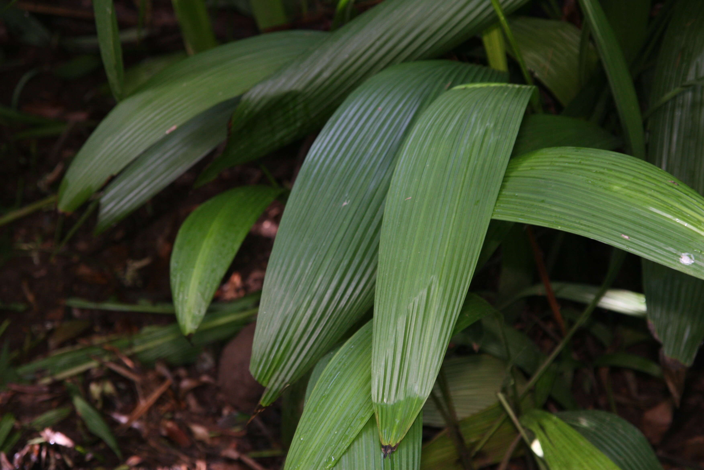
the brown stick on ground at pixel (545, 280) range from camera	0.650 meters.
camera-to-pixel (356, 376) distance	0.430 meters.
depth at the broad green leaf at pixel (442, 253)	0.408 meters.
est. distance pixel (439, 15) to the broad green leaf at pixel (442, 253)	0.266 meters.
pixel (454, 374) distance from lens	0.676 meters.
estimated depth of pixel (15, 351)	0.843 meters.
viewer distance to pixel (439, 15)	0.570 meters.
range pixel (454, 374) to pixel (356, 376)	0.274 meters.
